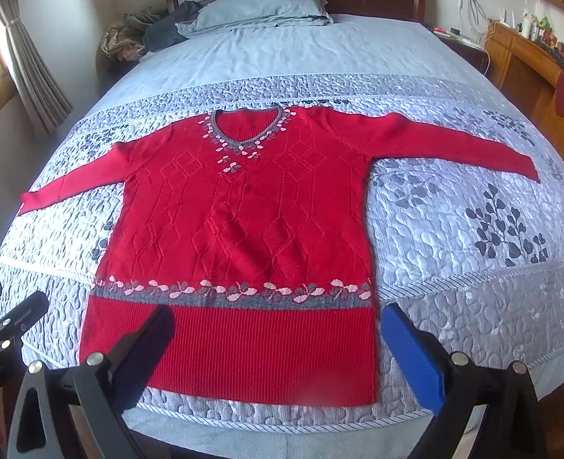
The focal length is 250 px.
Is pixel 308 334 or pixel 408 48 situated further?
pixel 408 48

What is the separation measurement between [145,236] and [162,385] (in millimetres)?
222

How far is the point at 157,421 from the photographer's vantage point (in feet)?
0.676

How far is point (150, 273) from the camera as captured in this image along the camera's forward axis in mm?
309

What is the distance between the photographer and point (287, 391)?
0.226 meters

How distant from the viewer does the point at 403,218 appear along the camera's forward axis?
331 millimetres

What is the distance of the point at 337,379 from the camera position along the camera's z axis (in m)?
0.228

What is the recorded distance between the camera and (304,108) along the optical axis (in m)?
0.507

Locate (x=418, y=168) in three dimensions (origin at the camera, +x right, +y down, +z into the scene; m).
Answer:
(0.239, -0.109, 0.380)

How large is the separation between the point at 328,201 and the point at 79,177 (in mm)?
594

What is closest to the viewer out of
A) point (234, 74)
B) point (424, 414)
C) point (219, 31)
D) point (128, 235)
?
point (424, 414)

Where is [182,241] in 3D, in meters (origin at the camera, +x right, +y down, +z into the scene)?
(-0.142, 0.017, 0.336)

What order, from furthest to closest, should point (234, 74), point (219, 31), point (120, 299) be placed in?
point (219, 31), point (234, 74), point (120, 299)

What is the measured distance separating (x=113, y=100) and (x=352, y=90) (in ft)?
2.878

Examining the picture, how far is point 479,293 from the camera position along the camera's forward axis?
0.248 metres

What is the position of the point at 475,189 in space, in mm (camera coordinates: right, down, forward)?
(341, -74, 335)

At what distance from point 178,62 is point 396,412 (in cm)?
125.0

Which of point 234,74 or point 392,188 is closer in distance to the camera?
point 392,188

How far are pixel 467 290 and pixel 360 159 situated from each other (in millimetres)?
275

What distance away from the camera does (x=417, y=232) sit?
0.314 m

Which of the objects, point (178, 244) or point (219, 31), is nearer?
point (178, 244)

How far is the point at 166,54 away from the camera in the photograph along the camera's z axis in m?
0.926

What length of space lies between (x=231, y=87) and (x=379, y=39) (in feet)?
2.321
